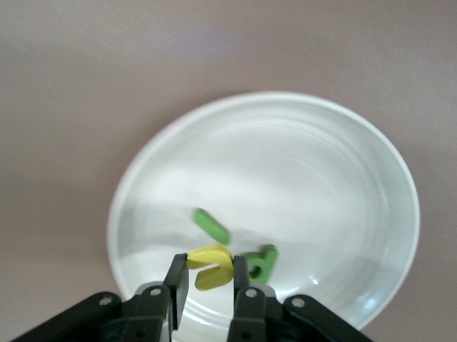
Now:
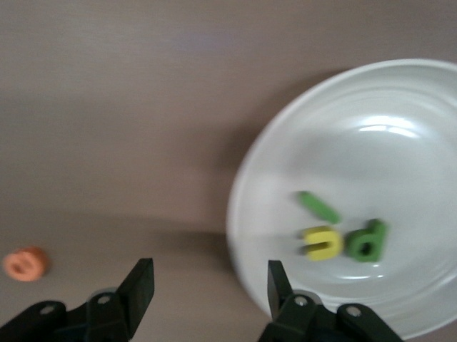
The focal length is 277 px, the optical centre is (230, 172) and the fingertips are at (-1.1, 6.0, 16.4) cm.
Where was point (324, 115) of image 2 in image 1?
[226, 135]
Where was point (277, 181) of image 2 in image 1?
[171, 195]
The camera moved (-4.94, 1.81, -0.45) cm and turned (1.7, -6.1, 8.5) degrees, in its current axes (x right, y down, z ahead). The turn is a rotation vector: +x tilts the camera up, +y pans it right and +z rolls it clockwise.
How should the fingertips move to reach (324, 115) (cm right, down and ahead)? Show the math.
In image 1: (226, 135)
Lens distortion: small
Corrected for the turn = (226, 135) rotated by (-1.7, 6.1, -8.5) degrees = (251, 142)
Shift in x = 251 - 324 = -73 px
Pixels from centre = 251 - 230 = 21 px
Depth = (focal length * move right - pixels from centre * move ahead) / shift = (277 * (-4.94) - 21 * (-0.45)) / (-73) = (-1368.38 - (-9.45)) / (-73) = -1358.93 / (-73) = 18.6 cm
Right of the camera = (x - centre x) * depth / focal length = (324 - 230) * 18.6 / 277 = 6.3 cm
Down from the camera = (y - centre y) * depth / focal length = (115 - 172) * 18.6 / 277 = -3.8 cm
From the fingertips = (right, down, depth) - fingertips = (6.3, -3.8, 18.6) - (-1.1, 6.0, 16.4) = (7.4, -9.8, 2.2) cm
Would closing now pinch that exact spot? no
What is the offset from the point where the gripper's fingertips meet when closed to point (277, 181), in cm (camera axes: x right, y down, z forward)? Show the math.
In image 1: (171, 195)
Lens distortion: small
Corrected for the turn = (171, 195) rotated by (-1.7, 6.1, -8.5) degrees = (206, 209)
Shift in x = 206 - 277 = -71 px
Pixels from centre = 206 - 230 = -24 px
Depth = (focal length * move right - pixels from centre * move ahead) / shift = (277 * (-4.94) - (-24) * (-0.45)) / (-71) = (-1368.38 - 10.8) / (-71) = -1379.18 / (-71) = 19.4 cm
Right of the camera = (x - centre x) * depth / focal length = (277 - 230) * 19.4 / 277 = 3.3 cm
Down from the camera = (y - centre y) * depth / focal length = (181 - 172) * 19.4 / 277 = 0.6 cm
From the fingertips = (right, down, depth) - fingertips = (3.3, 0.6, 19.4) - (-1.1, 6.0, 16.4) = (4.4, -5.4, 3.0) cm
Would closing now pinch that exact spot? no
